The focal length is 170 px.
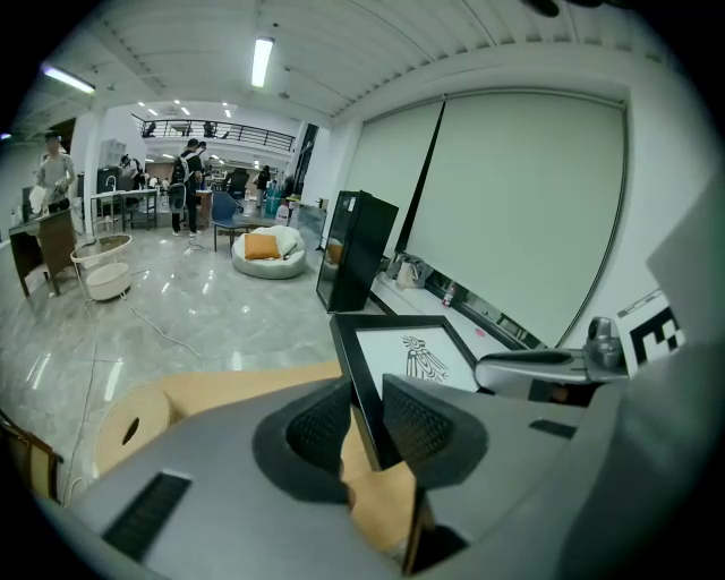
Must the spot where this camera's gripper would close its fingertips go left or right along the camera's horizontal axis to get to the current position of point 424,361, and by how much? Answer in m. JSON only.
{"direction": "right", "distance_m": 0.045}

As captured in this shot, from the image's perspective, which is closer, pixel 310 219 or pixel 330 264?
pixel 330 264

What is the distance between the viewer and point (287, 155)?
5.885 m

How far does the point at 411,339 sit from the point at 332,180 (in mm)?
3392

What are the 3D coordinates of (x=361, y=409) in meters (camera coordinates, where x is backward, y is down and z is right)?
(-0.100, 0.079, 0.000)

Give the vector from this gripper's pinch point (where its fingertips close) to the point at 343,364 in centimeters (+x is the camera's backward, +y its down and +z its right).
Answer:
(-0.6, -0.1, -2.1)

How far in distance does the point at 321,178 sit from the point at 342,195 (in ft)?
8.612

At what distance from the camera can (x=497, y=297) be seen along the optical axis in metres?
1.066

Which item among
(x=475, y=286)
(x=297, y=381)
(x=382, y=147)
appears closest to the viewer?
(x=297, y=381)

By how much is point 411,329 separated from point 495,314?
1.582 meters

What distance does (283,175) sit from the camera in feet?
19.963

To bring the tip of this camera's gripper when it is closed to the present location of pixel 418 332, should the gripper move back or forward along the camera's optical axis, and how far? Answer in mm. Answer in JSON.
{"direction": "forward", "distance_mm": 42}

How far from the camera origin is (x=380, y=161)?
2.059 meters

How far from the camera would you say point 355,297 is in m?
1.565

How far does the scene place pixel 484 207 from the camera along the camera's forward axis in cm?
110.5

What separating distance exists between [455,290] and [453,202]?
2.598 feet

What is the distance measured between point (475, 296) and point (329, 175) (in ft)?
10.562

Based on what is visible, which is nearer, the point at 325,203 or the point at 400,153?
the point at 400,153

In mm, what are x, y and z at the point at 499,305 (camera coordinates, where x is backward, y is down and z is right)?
(-1055, 107, 999)

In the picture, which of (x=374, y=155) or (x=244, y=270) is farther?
(x=374, y=155)

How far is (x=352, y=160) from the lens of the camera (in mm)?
2584

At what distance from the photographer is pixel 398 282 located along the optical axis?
157.0 centimetres

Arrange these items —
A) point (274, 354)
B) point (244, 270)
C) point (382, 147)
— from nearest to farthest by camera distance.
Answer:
point (274, 354) → point (244, 270) → point (382, 147)

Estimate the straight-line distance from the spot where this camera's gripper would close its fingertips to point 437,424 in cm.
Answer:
5.6

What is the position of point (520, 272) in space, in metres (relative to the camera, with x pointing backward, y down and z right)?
(-0.926, -0.127, 1.088)

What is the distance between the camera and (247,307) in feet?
4.061

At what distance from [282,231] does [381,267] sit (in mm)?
1365
